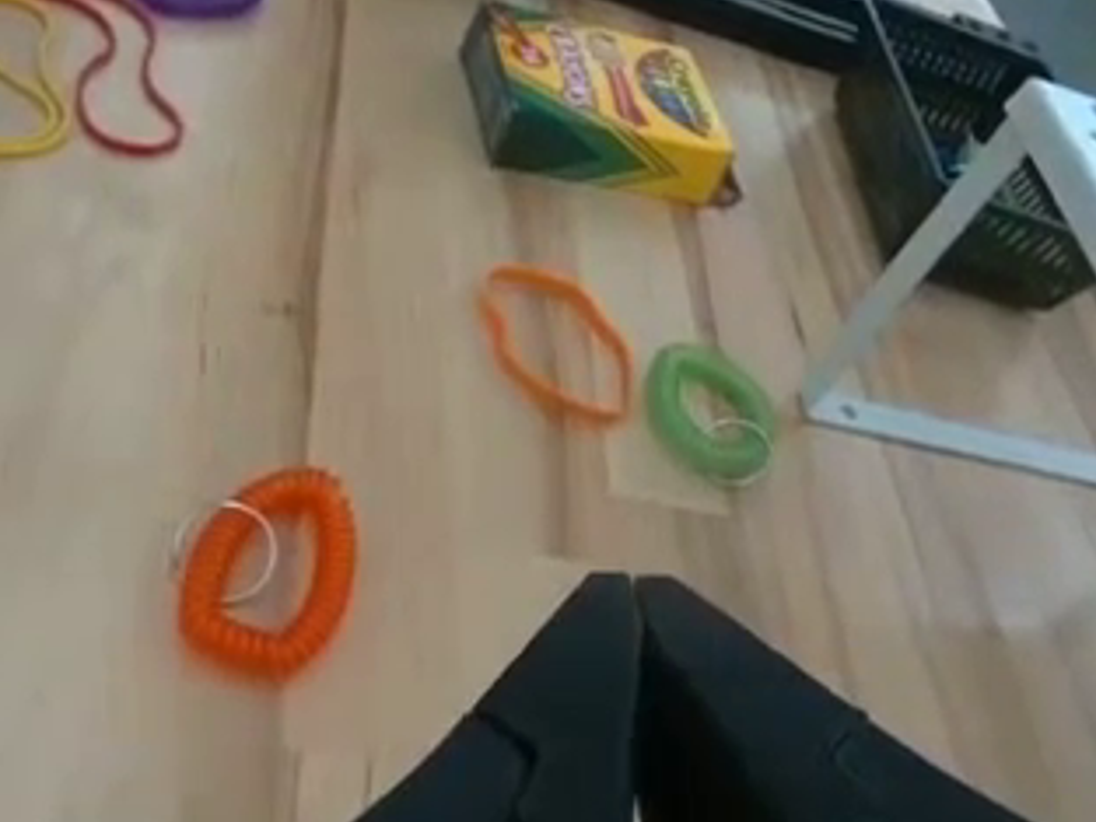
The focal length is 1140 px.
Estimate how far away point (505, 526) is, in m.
0.324
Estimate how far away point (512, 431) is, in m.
0.348
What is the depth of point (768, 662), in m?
0.084
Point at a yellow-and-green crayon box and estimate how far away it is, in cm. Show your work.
Location: (600, 117)
Edges: (467, 79), (722, 127)
Apparent size = √((722 − 467)² + (127 − 79)²) = 259 px
Actual size ≈ 10.3 cm
Depth = focal length × actual size ÷ apparent size = 1140 × 10.3 ÷ 259 = 45.3 cm
